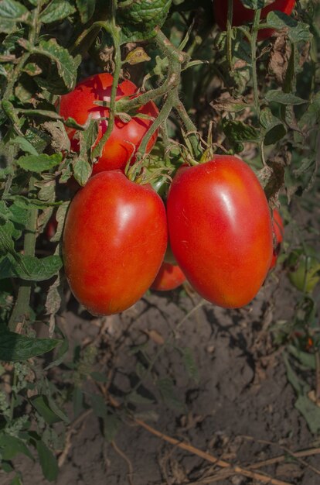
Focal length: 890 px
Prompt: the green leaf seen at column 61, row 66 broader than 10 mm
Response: yes

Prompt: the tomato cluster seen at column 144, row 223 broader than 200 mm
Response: no

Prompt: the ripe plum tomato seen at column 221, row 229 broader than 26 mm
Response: yes

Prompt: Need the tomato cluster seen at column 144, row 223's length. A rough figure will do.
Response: 134 mm

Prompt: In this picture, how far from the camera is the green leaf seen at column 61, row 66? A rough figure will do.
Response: 411 mm

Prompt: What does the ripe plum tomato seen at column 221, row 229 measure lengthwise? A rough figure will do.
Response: 76 mm

